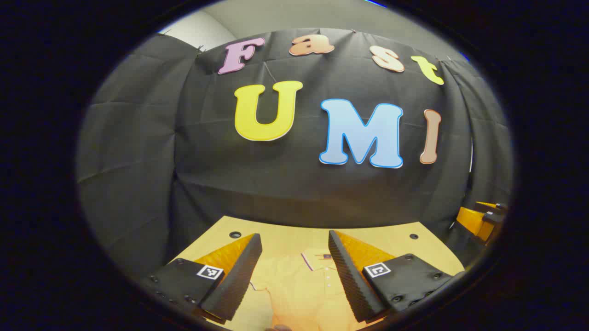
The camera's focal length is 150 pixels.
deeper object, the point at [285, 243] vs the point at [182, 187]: the point at [182, 187]
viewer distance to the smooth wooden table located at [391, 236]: 455 millimetres
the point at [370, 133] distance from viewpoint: 642 millimetres
